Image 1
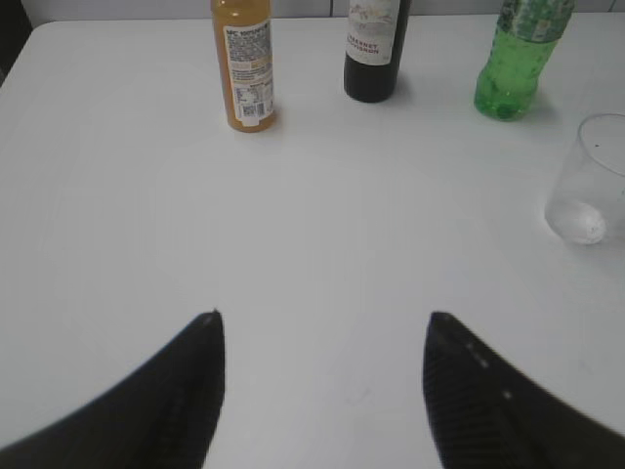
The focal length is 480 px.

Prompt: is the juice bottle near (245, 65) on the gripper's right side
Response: No

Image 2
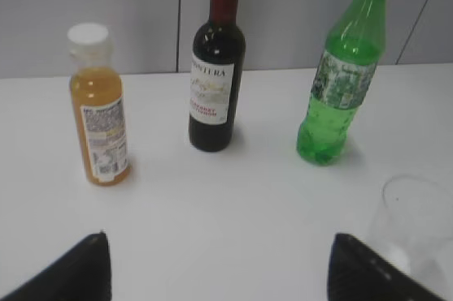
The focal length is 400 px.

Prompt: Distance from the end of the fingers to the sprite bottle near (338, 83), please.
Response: Looks like 35.3 centimeters.

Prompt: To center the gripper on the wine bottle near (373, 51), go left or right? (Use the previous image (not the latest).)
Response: I'm going with right.

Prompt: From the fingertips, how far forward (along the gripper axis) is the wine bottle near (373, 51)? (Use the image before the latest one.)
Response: Around 41.7 centimeters to go.

